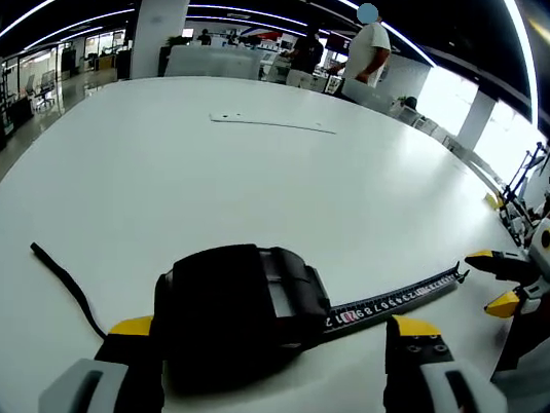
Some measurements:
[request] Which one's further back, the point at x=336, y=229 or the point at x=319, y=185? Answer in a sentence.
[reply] The point at x=319, y=185 is farther.
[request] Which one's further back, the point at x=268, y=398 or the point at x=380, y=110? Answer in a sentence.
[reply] The point at x=380, y=110 is farther.
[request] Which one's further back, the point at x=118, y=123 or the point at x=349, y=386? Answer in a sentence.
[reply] The point at x=118, y=123 is farther.
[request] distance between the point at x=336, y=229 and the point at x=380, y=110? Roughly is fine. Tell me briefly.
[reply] Close to 214 cm.
